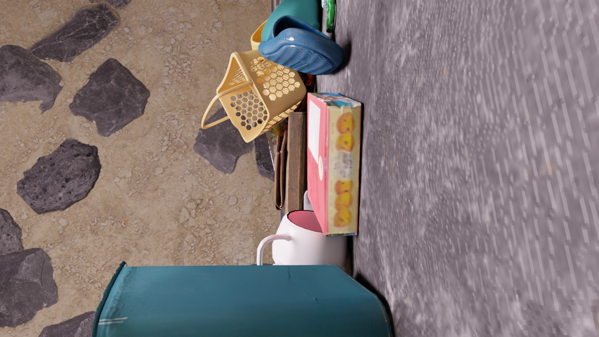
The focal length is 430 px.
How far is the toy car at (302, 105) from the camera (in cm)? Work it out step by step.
Edge pixels: (300, 72), (283, 121)
Physical size across the line of sight: about 10.5 cm
Size in pixels = sqrt((300 - 283)^2 + (121 - 72)^2) = 52 px
Depth = focal length * physical size / size in pixels = 430 * 10.5 / 52 = 86.8 cm
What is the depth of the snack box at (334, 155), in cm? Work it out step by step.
Edge pixels: (334, 93), (334, 236)
Physical size across the line of sight: about 16.7 cm
Size in pixels = 236 - 93 = 143 px
Depth = focal length * physical size / size in pixels = 430 * 16.7 / 143 = 50.2 cm
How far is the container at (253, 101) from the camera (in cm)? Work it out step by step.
Edge pixels: (279, 64), (244, 141)
Physical size across the line of sight: about 15.5 cm
Size in pixels = sqrt((279 - 244)^2 + (141 - 64)^2) = 85 px
Depth = focal length * physical size / size in pixels = 430 * 15.5 / 85 = 78.4 cm
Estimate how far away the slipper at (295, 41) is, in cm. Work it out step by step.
Edge pixels: (272, 30), (341, 64)
Physical size across the line of sight: about 10.1 cm
Size in pixels = sqrt((341 - 272)^2 + (64 - 30)^2) = 77 px
Depth = focal length * physical size / size in pixels = 430 * 10.1 / 77 = 56.4 cm
